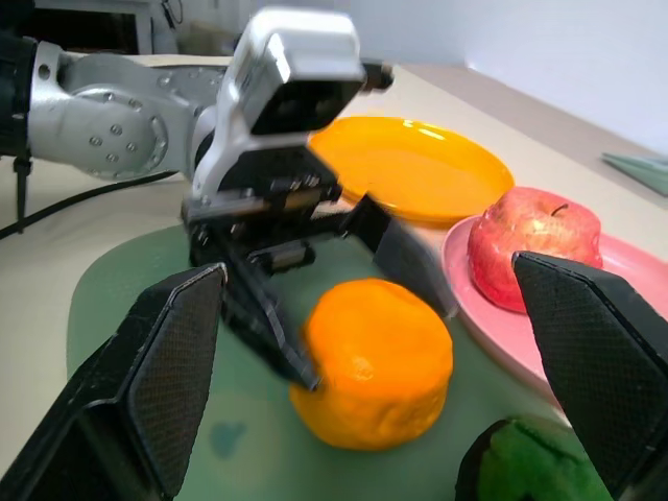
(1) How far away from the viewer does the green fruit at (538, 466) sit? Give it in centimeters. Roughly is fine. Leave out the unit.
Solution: 13
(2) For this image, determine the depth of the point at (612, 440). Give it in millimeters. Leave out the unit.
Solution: 68
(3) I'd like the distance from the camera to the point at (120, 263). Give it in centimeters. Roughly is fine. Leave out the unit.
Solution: 25
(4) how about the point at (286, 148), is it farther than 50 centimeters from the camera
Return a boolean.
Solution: False
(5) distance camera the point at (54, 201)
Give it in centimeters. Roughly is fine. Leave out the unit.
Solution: 29
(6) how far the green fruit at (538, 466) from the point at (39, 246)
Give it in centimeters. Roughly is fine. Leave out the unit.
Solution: 28
